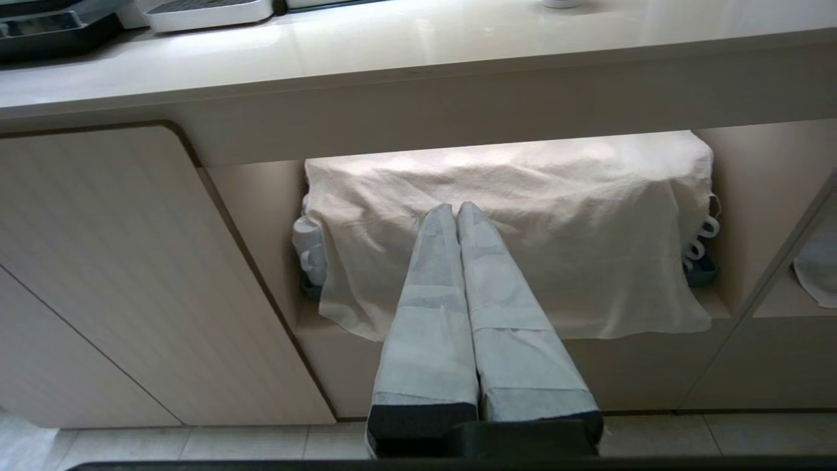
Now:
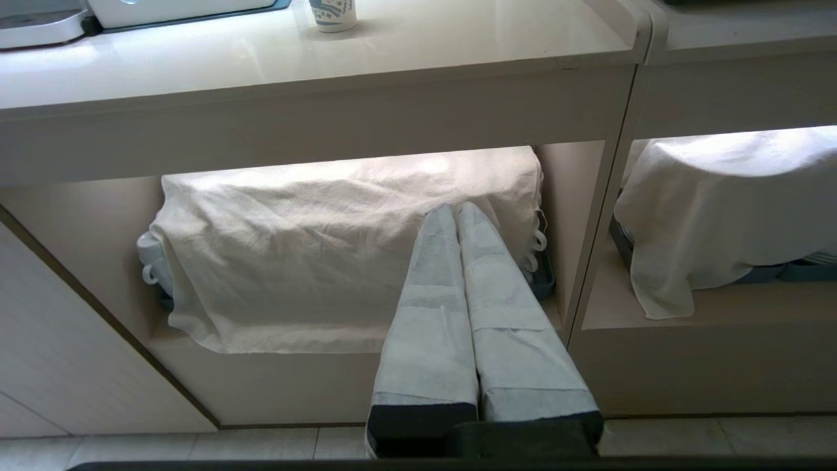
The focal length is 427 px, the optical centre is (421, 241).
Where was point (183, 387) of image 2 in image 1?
[315, 377]
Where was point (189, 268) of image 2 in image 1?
[345, 254]
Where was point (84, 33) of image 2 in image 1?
[273, 12]
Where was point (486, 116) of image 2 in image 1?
[761, 91]
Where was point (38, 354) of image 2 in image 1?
[187, 342]
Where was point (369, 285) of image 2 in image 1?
[533, 272]
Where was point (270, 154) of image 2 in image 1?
[518, 130]
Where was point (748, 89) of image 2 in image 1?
out of view
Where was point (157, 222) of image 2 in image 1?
[312, 207]
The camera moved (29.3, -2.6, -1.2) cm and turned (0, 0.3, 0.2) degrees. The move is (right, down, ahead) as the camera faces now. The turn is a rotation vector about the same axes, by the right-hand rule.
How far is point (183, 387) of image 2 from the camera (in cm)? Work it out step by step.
Same point in image 1: (315, 377)
Lens distortion: small
Without the rotation = (315, 377) rotated by (0, -0.3, -0.2) degrees = (313, 378)
Shift in x = 313 - 183 = 130 px
Pixels from centre = 313 - 421 = -108 px
Depth = (focal length × move right - pixels from centre × move ahead) / shift = (427 × 29.3 - (-108) × (-1.2)) / 130 = (12511.1 - 129.6) / 130 = 12381.5 / 130 = 95.2 cm
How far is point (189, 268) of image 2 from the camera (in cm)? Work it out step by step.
Same point in image 1: (345, 254)
Lens distortion: small
Without the rotation = (345, 254) rotated by (0, -0.3, -0.2) degrees = (343, 254)
Shift in x = 343 - 189 = 154 px
Pixels from centre = 343 - 421 = -78 px
Depth = (focal length × move right - pixels from centre × move ahead) / shift = (427 × 29.3 - (-78) × (-1.2)) / 154 = (12511.1 - 93.6) / 154 = 12417.5 / 154 = 80.6 cm
